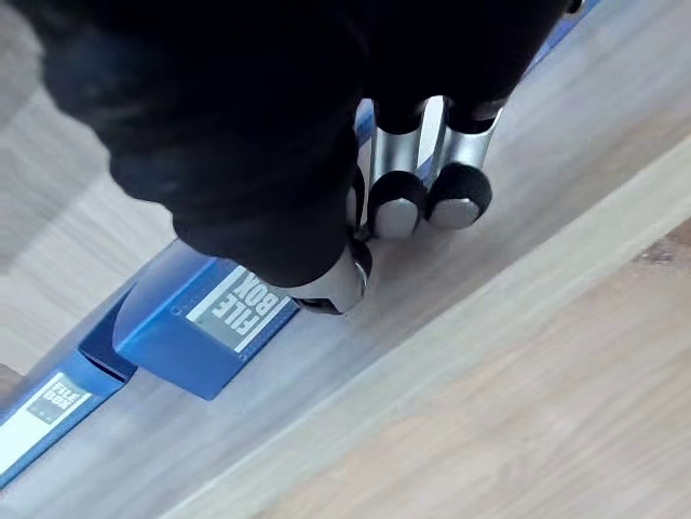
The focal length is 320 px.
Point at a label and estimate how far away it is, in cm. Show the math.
Pixel: (239, 308)
Endpoints: (216, 286), (261, 330)
Apparent size = √((261 - 216)² + (330 - 286)²) = 63 px
Physical size ≈ 3.1 cm
Distance from the camera = focal length · physical size / apparent size = 320 · 3.1 / 63 = 15.7 cm
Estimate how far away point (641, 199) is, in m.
0.091
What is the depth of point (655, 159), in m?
0.090
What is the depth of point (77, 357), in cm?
18.8
